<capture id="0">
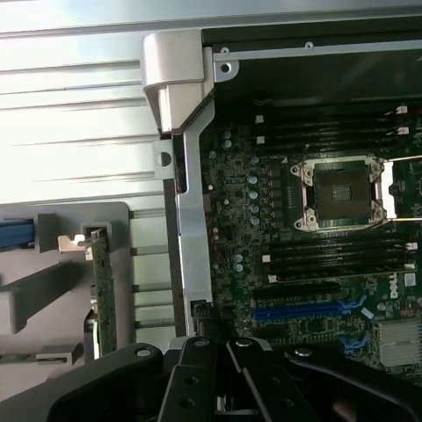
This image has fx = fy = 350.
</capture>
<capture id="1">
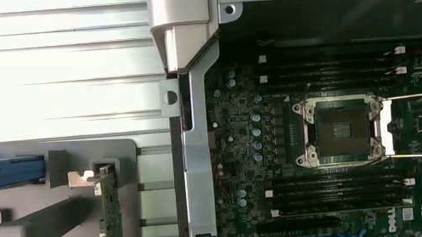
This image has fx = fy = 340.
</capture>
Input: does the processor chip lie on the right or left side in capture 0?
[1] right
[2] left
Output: [1]
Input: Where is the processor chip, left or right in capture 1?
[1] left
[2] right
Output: [2]
